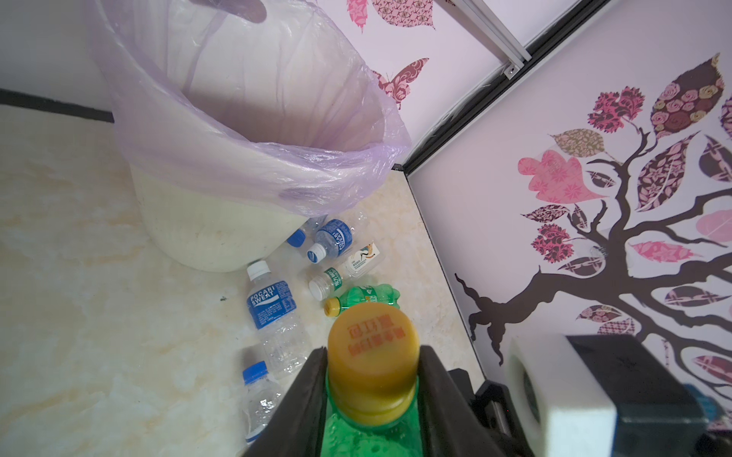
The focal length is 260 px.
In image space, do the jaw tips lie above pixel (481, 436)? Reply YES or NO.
YES.
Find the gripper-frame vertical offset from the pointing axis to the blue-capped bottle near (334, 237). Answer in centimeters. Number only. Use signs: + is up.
-16.3
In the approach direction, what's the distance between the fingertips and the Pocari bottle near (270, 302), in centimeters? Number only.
22.2
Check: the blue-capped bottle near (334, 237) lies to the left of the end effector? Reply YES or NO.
YES.
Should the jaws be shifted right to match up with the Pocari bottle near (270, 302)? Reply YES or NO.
NO.
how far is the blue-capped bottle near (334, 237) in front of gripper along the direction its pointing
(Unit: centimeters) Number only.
36.3
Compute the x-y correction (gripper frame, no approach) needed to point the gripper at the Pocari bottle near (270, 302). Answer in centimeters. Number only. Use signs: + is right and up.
-14.2, -18.3
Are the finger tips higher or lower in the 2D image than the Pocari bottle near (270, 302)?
Lower.
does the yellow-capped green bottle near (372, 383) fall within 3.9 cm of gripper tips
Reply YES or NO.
YES.
